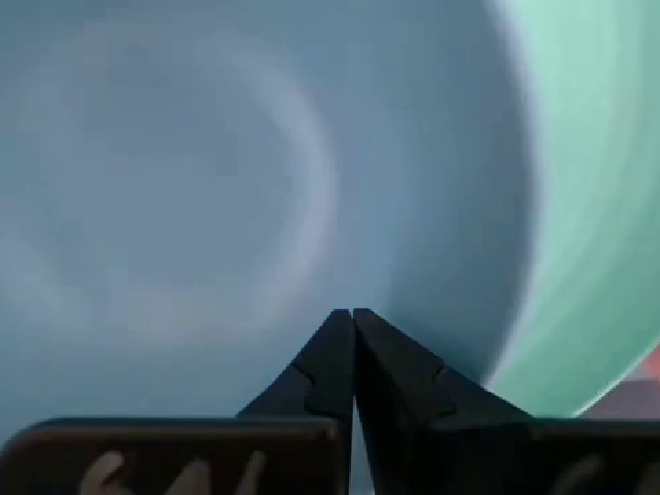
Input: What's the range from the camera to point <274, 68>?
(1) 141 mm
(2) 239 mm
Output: (1) 141 mm
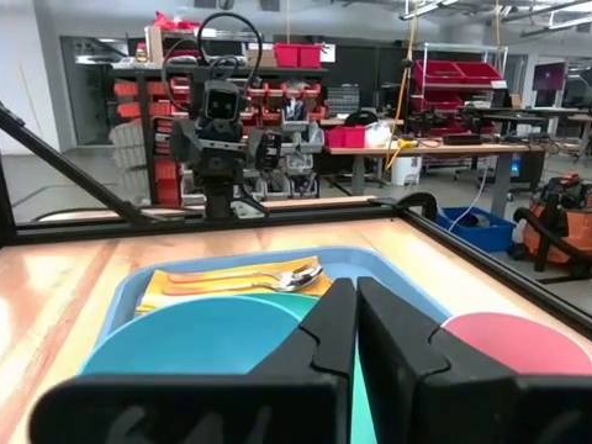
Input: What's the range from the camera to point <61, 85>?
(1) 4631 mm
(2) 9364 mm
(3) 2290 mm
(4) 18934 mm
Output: (1) 4631 mm
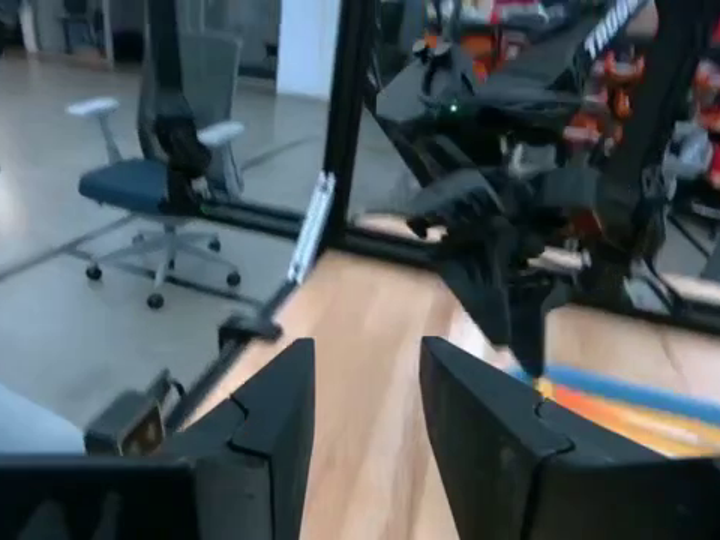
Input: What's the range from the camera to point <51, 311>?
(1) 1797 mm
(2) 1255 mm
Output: (1) 1797 mm
